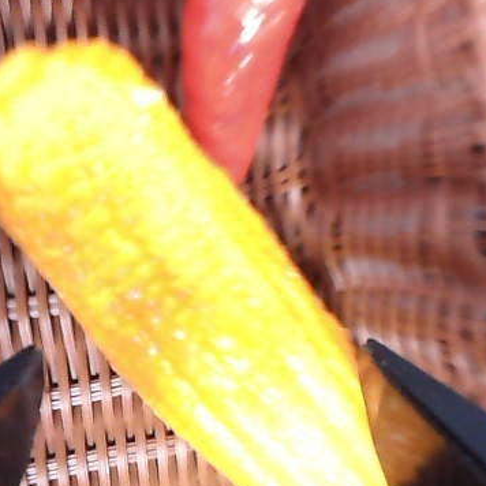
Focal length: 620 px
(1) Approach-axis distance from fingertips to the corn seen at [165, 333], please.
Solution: 0.005 meters
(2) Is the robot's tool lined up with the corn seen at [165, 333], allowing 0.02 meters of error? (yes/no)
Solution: Yes
